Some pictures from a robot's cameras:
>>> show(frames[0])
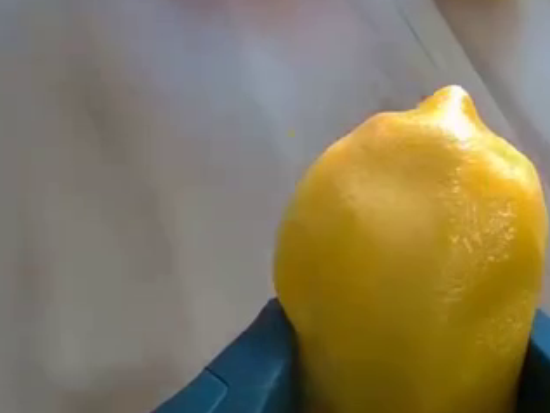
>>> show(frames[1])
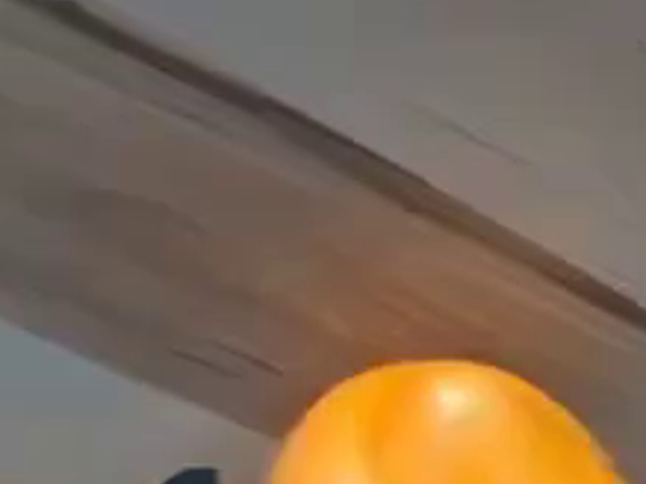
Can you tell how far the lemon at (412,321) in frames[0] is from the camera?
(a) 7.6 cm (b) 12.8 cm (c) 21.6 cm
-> a
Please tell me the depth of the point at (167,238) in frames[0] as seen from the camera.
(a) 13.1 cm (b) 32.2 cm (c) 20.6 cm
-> c
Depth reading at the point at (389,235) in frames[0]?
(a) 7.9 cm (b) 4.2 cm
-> a
